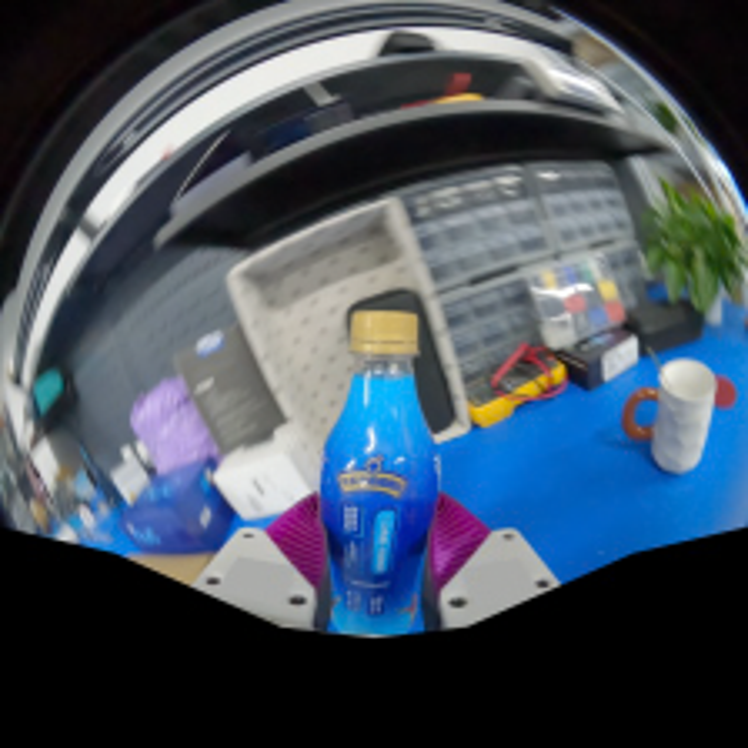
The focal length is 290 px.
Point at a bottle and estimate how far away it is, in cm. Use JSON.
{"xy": [379, 462], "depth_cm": 10.0}
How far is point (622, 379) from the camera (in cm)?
33.2
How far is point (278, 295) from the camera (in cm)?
43.1
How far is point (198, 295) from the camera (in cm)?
61.7
